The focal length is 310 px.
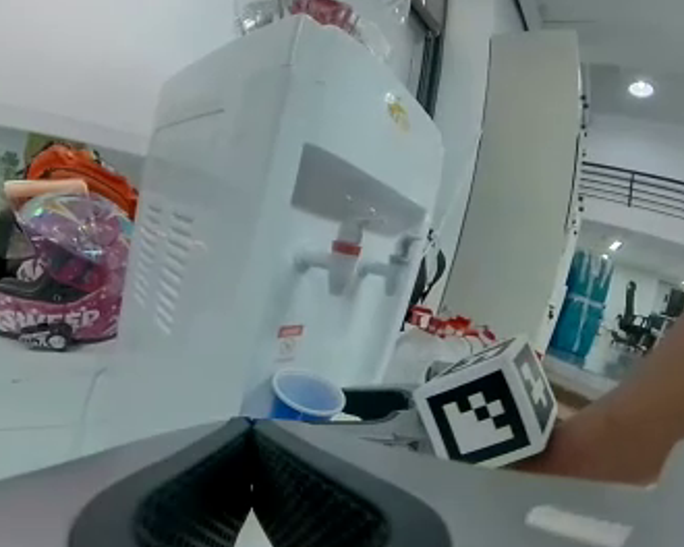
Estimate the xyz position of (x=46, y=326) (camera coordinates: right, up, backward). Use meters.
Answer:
(-0.433, -0.082, -0.326)

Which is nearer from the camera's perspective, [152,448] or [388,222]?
[152,448]

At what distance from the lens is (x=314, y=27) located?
190mm

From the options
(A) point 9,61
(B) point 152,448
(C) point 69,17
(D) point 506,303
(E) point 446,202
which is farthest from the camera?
(E) point 446,202

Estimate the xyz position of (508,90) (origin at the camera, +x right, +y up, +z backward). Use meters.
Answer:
(0.783, 0.796, -1.292)

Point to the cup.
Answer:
(305,396)

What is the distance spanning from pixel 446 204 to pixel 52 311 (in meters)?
1.460

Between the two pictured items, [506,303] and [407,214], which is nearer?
[407,214]

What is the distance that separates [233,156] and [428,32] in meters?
1.731

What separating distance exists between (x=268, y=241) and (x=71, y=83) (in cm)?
68.9

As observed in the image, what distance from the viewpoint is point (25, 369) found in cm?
28.8

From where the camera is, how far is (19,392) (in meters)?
0.257

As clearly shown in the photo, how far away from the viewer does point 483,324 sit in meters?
1.287

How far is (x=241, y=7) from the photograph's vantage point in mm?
295

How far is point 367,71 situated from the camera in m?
0.238

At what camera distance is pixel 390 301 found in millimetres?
385

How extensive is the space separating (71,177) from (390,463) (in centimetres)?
62.7

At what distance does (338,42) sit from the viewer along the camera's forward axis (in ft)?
0.683
